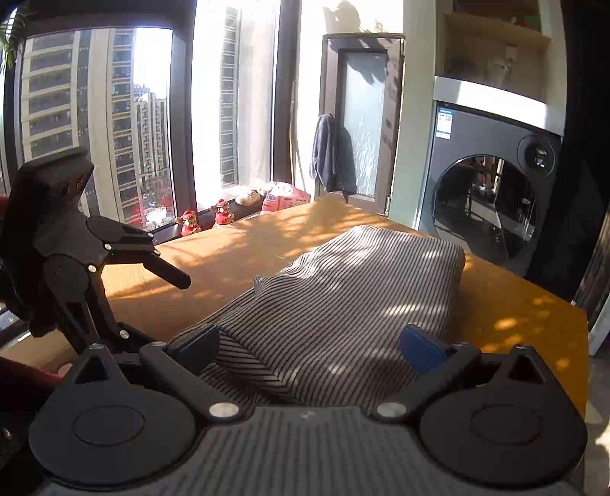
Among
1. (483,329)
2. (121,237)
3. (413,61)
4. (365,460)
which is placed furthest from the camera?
(413,61)

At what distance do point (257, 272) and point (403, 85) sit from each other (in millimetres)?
1226

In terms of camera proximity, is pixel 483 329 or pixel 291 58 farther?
pixel 291 58

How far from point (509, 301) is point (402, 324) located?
217 millimetres

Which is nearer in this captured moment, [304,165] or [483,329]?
[483,329]

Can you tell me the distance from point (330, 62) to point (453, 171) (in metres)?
0.842

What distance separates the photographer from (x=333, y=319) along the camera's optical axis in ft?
0.772

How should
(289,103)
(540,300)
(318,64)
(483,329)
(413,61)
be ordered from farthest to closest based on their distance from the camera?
(289,103) → (318,64) → (413,61) → (540,300) → (483,329)

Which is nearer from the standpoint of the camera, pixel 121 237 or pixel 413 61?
pixel 121 237

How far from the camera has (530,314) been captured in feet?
0.957

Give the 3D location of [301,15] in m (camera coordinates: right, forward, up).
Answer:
(-0.045, 1.149, 1.363)

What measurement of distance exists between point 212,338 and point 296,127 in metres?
1.576

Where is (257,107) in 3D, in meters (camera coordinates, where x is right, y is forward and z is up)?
(-0.298, 1.444, 0.870)

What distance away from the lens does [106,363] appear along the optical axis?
0.066m

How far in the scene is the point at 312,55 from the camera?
1249mm

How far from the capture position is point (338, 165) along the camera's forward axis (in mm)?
1514

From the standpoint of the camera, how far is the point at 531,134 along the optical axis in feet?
2.730

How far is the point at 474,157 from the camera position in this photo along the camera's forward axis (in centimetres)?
102.6

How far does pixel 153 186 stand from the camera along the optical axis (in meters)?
1.034

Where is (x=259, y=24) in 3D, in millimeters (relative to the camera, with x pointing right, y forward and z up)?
(-265, 1108, 1248)

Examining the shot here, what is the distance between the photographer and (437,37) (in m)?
0.907

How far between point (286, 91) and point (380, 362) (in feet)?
5.216

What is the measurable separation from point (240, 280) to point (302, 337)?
151 mm
